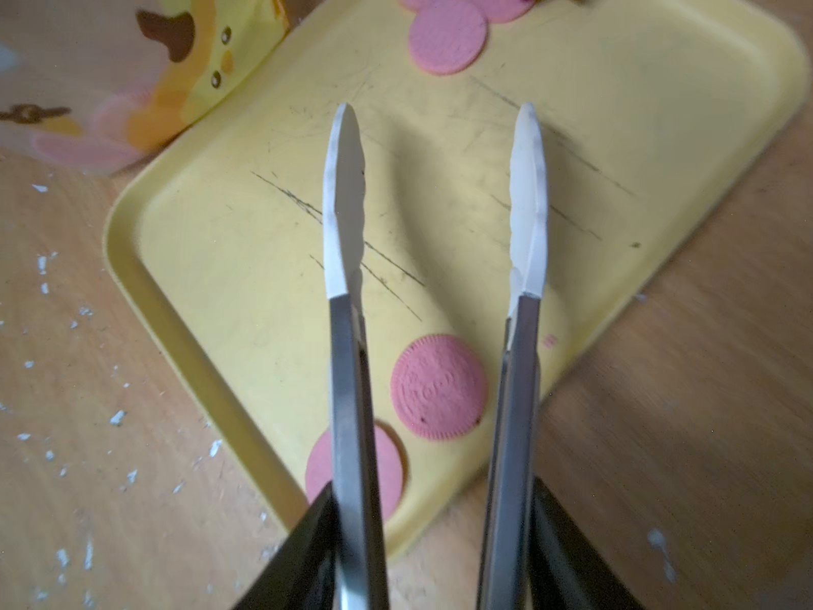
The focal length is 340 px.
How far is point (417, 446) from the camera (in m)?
0.15
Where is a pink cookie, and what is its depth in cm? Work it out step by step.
Position in the image: (447, 30)
Edge pixels: (408, 37), (486, 37)
Apparent size = 486 − 408 = 78 px
Actual size ≈ 4.3 cm
Distance from the camera = focal length × actual size ÷ apparent size = 340 × 4.3 ÷ 78 = 18.7 cm
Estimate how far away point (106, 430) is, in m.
0.17
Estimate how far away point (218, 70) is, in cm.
18.0
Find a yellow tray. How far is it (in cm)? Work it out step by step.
Position in the image: (664, 87)
Edge pixels: (284, 41), (597, 334)
Apparent size = √((597 − 284)² + (334 − 41)²) = 429 px
Actual size ≈ 22.6 cm
Distance from the camera = focal length × actual size ÷ apparent size = 340 × 22.6 ÷ 429 = 17.9 cm
